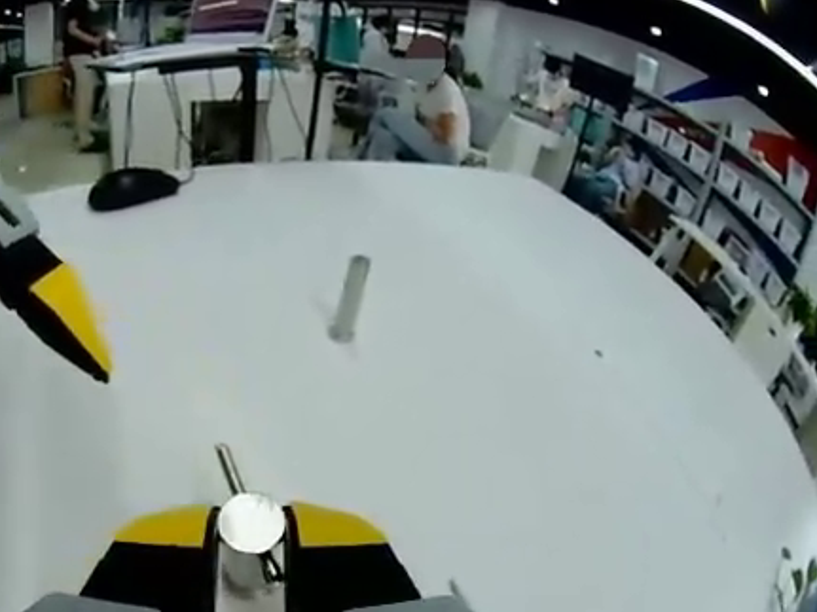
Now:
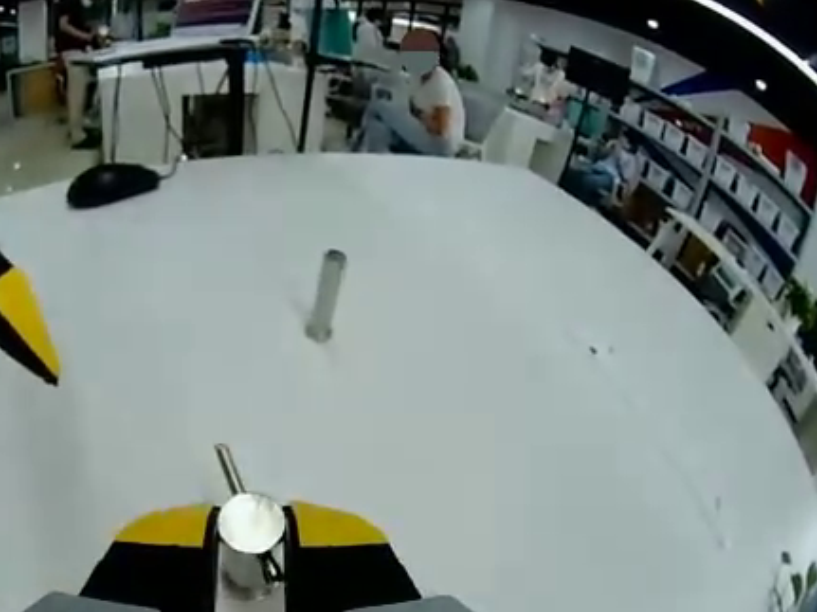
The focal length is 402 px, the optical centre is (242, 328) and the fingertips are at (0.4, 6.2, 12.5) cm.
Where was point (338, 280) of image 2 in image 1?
[362, 284]
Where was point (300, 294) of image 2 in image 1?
[323, 298]
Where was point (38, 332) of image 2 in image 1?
[89, 329]
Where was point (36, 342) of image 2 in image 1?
[87, 338]
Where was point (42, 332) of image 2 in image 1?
[93, 329]
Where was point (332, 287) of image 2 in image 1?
[356, 291]
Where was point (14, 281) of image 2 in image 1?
[64, 277]
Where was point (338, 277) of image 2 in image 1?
[362, 282]
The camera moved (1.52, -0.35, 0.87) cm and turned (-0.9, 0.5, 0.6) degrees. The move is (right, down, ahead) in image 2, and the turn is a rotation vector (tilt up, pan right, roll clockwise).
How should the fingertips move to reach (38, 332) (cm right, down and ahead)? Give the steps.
Match in image 1: (89, 329)
Lens distortion: too large to triangulate
Estimated depth ≈ 13.9 cm
Right of the camera ≈ -7.7 cm
Down from the camera ≈ 0.1 cm
From the fingertips = (right, down, depth) − fingertips = (-7.7, 0.1, 13.9) − (0.4, 6.2, 12.5) = (-8.1, -6.1, 1.4) cm
Would the fingertips close on that exact spot? no
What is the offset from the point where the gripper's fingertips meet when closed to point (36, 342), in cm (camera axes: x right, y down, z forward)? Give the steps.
Match in image 1: (87, 338)
Lens distortion: too large to triangulate
Estimated depth ≈ 13.7 cm
Right of the camera ≈ -7.7 cm
Down from the camera ≈ 0.5 cm
From the fingertips = (right, down, depth) − fingertips = (-7.7, 0.5, 13.7) − (0.4, 6.2, 12.5) = (-8.1, -5.7, 1.2) cm
Would the fingertips close on that exact spot? no
